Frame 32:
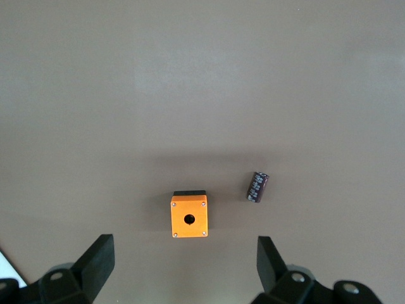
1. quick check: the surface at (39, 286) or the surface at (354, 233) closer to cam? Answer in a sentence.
From the camera's viewpoint, the closer of the surface at (39, 286) and the surface at (354, 233) is the surface at (39, 286).
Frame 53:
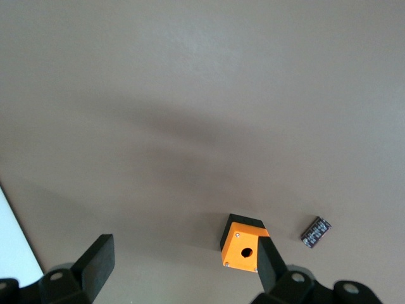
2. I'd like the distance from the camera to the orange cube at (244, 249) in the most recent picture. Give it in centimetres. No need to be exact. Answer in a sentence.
Seen from the camera, the orange cube at (244, 249) in the most recent picture lies at a depth of 46 cm.
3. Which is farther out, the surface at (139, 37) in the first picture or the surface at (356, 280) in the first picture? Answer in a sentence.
Comparing the surface at (356, 280) in the first picture and the surface at (139, 37) in the first picture, the more distant object is the surface at (356, 280) in the first picture.
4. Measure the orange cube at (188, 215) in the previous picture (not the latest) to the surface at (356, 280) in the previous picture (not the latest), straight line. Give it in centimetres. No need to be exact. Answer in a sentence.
The straight-line distance between the orange cube at (188, 215) in the previous picture (not the latest) and the surface at (356, 280) in the previous picture (not the latest) is 46 cm.
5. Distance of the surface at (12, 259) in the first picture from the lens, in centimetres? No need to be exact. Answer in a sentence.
As far as I can tell, the surface at (12, 259) in the first picture is 56 cm from the camera.
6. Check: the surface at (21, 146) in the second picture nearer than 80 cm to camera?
Yes.
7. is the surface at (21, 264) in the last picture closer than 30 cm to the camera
No.
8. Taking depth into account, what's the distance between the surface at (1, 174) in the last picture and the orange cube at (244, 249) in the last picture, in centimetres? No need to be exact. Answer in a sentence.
The estimated distance from the orange cube at (244, 249) in the last picture to the surface at (1, 174) in the last picture is 48 cm.
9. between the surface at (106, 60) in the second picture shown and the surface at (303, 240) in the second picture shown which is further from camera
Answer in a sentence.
Looking at the surface at (106, 60) in the second picture shown and the surface at (303, 240) in the second picture shown, the one further back is the surface at (303, 240) in the second picture shown.
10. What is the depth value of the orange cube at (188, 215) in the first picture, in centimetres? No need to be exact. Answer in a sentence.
Seen from the camera, the orange cube at (188, 215) in the first picture lies at a depth of 50 cm.
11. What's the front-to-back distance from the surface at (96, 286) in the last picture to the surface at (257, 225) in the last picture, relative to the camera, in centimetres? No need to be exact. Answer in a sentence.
Taking the surface at (96, 286) in the last picture as the reference, the surface at (257, 225) in the last picture is farther away by 36 cm.
